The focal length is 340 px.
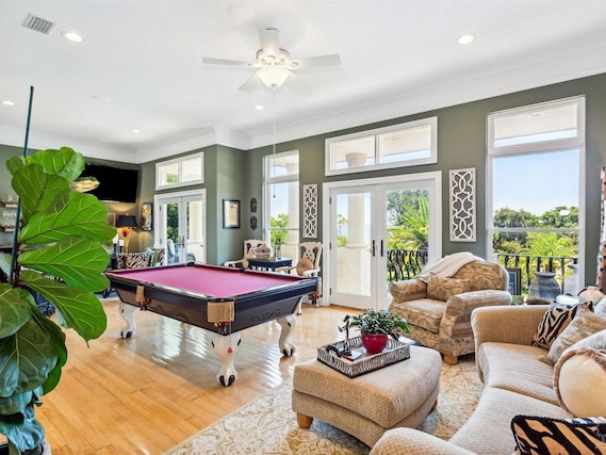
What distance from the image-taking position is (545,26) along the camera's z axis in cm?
303

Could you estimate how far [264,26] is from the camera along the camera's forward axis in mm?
3023

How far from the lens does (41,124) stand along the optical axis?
6.10m

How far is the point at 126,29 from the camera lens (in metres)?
3.16

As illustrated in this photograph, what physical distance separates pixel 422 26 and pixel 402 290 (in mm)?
2582

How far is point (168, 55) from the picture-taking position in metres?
3.64

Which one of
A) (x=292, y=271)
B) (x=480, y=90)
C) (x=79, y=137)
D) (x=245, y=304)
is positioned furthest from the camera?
(x=79, y=137)

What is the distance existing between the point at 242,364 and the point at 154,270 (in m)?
1.79

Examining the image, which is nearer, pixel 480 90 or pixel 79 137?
pixel 480 90

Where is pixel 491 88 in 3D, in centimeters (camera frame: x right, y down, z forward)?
(226, -166, 399)

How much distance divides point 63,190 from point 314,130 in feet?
16.8

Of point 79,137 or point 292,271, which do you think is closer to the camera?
point 292,271

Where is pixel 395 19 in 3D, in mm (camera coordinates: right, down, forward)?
(820, -1835, 2964)

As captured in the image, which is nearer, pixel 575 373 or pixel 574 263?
pixel 575 373

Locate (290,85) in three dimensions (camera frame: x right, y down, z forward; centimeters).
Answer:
(-13, -143, 342)

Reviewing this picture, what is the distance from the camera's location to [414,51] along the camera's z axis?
350cm

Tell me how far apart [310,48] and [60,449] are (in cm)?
373

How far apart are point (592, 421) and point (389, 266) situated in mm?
4186

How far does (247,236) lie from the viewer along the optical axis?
270 inches

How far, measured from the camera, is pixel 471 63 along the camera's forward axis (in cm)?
375

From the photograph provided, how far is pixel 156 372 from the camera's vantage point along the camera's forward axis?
303 cm

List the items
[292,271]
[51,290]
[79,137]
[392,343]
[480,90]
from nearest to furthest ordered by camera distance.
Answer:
1. [51,290]
2. [392,343]
3. [480,90]
4. [292,271]
5. [79,137]

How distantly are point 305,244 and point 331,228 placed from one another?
53cm
